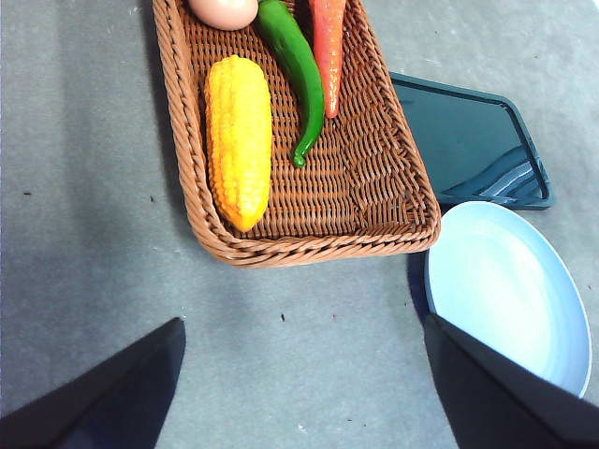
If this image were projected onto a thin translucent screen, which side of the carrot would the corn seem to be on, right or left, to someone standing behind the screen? right
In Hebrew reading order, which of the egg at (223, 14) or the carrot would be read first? the carrot
